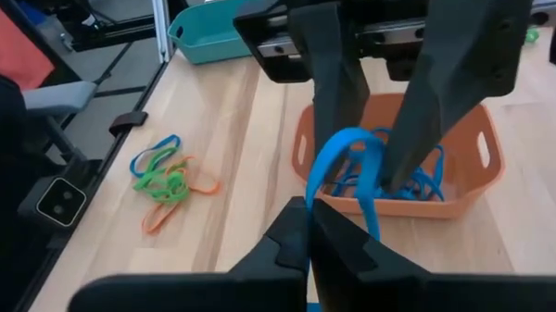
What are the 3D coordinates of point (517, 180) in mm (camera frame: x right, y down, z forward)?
(206, 21, 253)

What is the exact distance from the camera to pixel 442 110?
109 millimetres

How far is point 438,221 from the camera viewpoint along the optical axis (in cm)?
24.8

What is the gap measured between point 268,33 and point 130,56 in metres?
2.718

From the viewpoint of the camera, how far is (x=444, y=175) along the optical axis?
0.268 meters

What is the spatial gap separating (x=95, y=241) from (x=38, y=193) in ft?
0.248

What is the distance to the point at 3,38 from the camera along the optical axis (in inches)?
68.79

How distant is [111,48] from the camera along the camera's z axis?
2.634 m

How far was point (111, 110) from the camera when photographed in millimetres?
2006

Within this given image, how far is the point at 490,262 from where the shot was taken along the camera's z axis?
21.9 cm

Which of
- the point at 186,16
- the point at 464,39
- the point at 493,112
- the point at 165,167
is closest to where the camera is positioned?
the point at 464,39

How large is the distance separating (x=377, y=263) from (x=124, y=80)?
253.2cm

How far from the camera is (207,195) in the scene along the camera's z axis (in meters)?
0.324

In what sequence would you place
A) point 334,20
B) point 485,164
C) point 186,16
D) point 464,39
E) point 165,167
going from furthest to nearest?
point 186,16, point 165,167, point 485,164, point 334,20, point 464,39

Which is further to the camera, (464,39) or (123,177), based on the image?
(123,177)

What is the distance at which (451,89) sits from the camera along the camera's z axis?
0.110 m

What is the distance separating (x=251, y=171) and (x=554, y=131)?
0.968 feet

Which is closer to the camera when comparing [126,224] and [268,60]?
[268,60]

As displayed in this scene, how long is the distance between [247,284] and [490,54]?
129 mm

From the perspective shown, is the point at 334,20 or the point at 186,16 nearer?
the point at 334,20

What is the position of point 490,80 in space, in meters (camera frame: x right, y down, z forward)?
(0.089, -0.032, 0.124)

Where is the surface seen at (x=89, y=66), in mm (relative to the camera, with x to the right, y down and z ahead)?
(-1583, -754, 2517)
